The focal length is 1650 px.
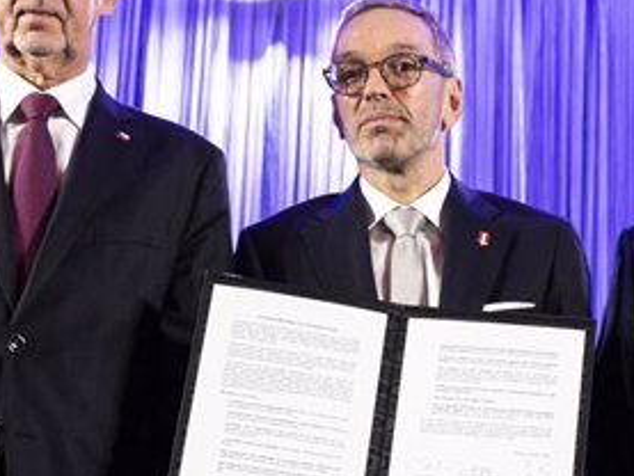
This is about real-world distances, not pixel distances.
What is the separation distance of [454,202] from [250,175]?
156 inches

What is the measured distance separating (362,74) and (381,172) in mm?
152

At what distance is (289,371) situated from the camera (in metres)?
2.01

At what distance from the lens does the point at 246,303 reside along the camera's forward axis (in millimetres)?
2022

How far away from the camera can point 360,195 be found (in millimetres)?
2354

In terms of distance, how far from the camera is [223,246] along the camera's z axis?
7.32ft

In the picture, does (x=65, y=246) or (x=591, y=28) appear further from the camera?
(x=591, y=28)

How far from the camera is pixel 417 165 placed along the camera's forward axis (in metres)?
2.34

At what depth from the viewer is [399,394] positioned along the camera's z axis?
79.9 inches

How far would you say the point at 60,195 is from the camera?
2.13 meters

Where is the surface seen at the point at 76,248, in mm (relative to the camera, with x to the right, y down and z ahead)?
(-301, 13, 2104)

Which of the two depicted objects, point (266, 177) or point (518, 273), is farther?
point (266, 177)

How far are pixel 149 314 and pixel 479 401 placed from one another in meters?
0.44

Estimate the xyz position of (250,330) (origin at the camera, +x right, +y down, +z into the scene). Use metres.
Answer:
(-0.08, 0.11, 2.02)

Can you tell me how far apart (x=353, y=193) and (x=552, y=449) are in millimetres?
544

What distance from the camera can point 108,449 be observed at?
80.2 inches

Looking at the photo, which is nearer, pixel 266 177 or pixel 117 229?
pixel 117 229

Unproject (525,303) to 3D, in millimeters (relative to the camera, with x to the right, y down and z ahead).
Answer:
(281, 88, 2208)

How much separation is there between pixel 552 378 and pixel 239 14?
465 centimetres

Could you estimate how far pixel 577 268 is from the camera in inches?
89.8

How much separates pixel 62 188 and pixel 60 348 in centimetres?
22
